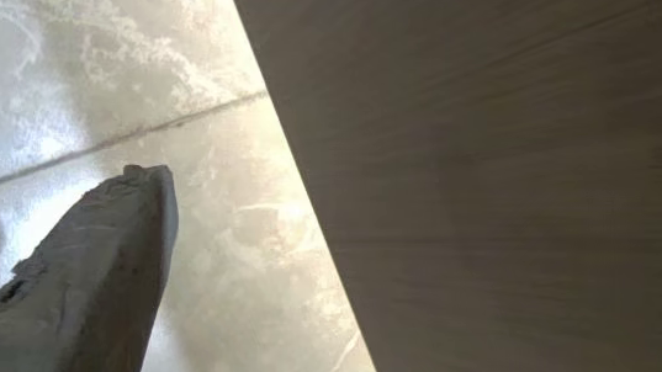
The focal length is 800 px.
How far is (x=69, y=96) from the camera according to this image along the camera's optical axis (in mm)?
571

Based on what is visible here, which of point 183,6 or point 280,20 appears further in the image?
point 183,6

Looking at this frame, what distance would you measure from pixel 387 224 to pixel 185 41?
0.328m

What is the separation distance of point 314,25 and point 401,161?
68 millimetres

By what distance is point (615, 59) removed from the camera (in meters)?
0.175

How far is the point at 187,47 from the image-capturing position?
0.601 meters

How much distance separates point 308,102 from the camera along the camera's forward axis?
0.355m

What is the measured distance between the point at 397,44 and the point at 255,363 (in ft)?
1.277

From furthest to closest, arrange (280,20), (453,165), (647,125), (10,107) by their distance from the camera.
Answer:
(10,107)
(280,20)
(453,165)
(647,125)

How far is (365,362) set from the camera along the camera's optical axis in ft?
2.072

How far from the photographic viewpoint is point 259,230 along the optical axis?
610 millimetres

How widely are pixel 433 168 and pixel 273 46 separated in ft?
0.426

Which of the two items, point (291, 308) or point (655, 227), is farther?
point (291, 308)

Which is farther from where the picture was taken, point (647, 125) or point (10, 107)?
point (10, 107)

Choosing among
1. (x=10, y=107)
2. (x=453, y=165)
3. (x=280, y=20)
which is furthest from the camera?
(x=10, y=107)

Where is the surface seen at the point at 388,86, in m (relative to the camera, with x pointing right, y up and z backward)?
(0.021, 0.035, -0.281)

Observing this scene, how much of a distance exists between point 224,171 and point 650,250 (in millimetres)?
447

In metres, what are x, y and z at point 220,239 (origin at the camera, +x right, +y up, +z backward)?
(-0.081, -0.040, -0.599)

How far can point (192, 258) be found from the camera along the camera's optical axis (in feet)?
1.940

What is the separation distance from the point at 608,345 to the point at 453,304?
88 mm

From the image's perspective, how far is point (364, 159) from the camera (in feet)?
1.062

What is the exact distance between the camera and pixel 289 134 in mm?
396

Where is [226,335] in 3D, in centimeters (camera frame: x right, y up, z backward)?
(-7.7, -11.2, -59.4)
